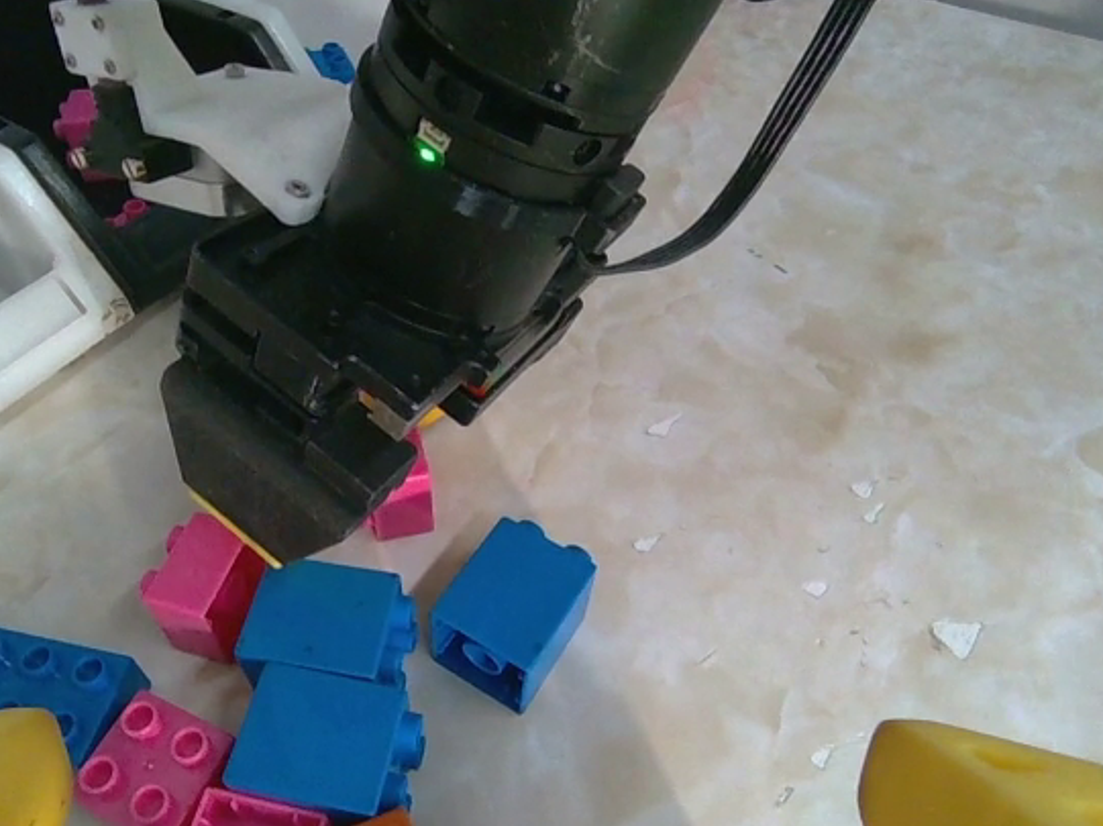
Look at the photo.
Which side should I shove the blue brick at <331, 743> from, right or left, so it slides out of the frame across the more distant side edge? Return JSON.
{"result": "left"}
To bring the blue brick at <331, 743> into the middle of the view after focusing on the blue block at <512, 610>, should I tell the operator to pan left or right? Return JSON.
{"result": "left"}
